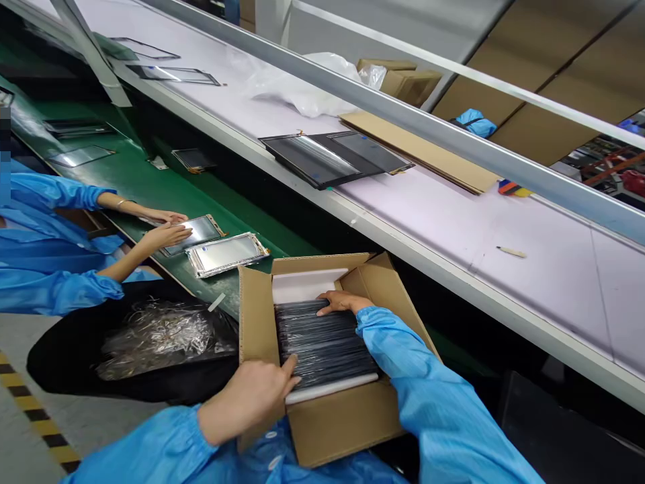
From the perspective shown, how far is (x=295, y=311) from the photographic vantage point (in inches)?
22.85

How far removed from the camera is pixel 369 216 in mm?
420

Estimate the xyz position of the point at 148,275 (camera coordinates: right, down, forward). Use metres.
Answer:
(-0.724, 0.188, 0.893)

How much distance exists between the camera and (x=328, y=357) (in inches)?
20.85

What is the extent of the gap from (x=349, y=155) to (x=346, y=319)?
56.0 cm

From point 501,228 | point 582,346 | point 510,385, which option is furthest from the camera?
point 501,228

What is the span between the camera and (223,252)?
987mm

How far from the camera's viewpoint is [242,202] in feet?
3.160

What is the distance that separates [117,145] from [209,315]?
111.1 centimetres

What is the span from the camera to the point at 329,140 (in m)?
0.473

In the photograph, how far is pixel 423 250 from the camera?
0.399m

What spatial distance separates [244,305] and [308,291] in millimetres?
379

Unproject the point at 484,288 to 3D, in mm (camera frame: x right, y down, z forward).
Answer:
(294, 112, 374)

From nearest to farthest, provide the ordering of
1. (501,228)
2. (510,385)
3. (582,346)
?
(582,346)
(510,385)
(501,228)

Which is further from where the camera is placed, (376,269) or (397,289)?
(376,269)

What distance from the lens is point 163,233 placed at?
2.179 ft

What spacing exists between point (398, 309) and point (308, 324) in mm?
248

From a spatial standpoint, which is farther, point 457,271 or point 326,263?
point 326,263

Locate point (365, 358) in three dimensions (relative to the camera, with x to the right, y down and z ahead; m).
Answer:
(0.110, 0.390, 0.535)

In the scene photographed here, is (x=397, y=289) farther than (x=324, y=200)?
Yes

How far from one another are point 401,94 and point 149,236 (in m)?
1.390

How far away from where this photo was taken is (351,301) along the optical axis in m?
0.516

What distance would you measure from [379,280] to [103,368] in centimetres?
115.4
